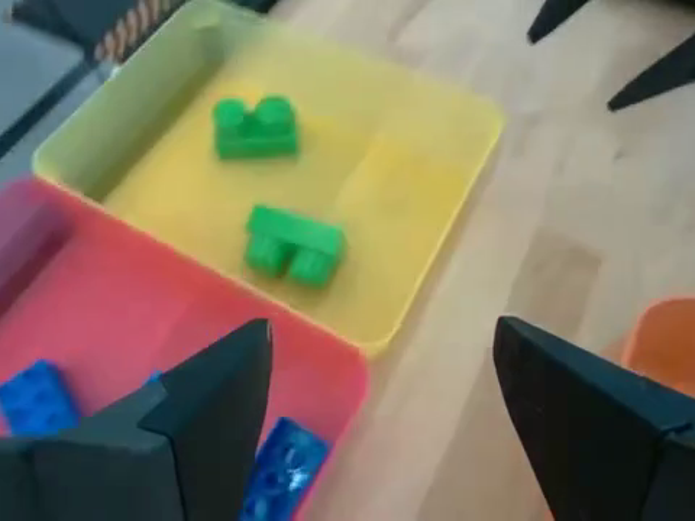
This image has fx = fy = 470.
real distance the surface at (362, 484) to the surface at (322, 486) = 2.3 cm
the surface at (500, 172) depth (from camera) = 35.6 cm
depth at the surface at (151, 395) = 7.0 cm
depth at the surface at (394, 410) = 28.2 cm
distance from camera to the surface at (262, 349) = 9.6 cm
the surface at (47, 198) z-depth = 29.7 cm
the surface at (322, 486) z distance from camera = 26.4 cm
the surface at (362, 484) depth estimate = 26.5 cm
